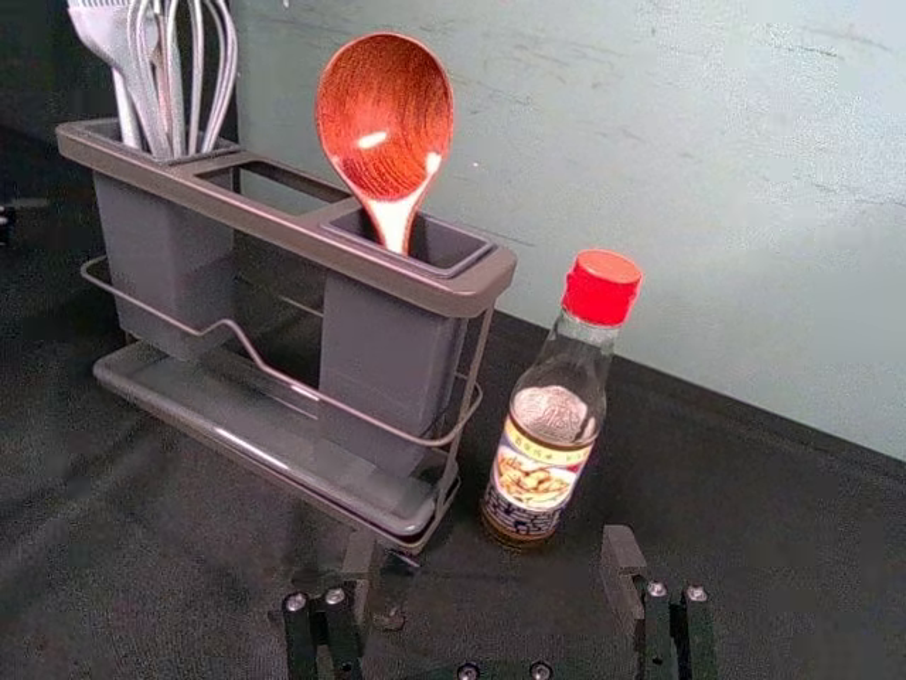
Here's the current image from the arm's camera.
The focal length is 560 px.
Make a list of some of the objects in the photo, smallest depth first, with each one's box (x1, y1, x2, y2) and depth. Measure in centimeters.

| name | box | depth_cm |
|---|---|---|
| gray silicone brush | [68, 0, 171, 159] | 24.8 |
| brown wooden ladle | [316, 33, 454, 254] | 25.0 |
| glass bottle with red cap | [481, 249, 641, 548] | 26.3 |
| gray utensil holder | [57, 122, 515, 551] | 28.4 |

